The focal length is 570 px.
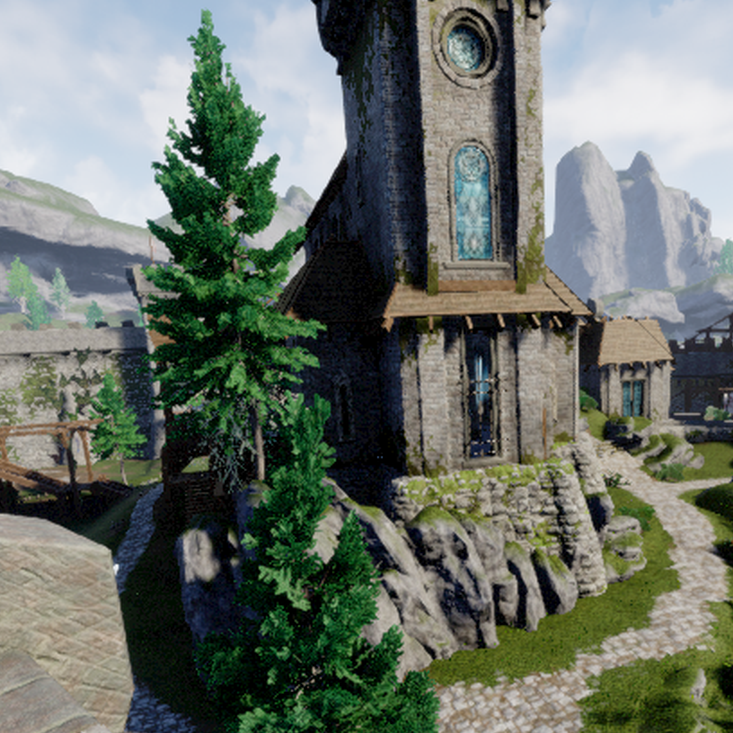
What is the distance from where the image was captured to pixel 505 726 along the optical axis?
543 inches

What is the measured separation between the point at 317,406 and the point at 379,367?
14.0 metres

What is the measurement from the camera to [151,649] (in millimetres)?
25966

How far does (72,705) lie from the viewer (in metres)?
3.12

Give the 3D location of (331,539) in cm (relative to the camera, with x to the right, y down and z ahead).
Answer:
(-103, 533, 1722)

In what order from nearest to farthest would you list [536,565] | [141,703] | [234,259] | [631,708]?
[631,708] < [234,259] < [536,565] < [141,703]

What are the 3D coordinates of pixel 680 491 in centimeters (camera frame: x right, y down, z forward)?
(1831, 724, 3082)

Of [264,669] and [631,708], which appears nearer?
[264,669]

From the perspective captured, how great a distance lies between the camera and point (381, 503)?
21466mm

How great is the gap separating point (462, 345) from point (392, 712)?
13563 millimetres

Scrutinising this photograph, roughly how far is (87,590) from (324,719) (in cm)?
516

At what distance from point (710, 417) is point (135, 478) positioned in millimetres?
57765

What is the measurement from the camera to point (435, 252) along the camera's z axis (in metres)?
20.0

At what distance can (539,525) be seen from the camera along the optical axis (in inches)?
804

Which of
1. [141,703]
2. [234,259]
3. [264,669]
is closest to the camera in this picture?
[264,669]

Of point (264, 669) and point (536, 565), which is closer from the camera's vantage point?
point (264, 669)

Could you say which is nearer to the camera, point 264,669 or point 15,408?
point 264,669

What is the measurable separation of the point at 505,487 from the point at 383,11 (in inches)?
634

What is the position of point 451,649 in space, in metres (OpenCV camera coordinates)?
(2.73, 9.12, 17.24)

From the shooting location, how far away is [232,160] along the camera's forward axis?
16745 millimetres

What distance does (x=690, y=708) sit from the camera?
12.7 meters

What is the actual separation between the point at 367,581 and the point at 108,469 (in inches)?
2803

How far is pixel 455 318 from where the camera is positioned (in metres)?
20.5
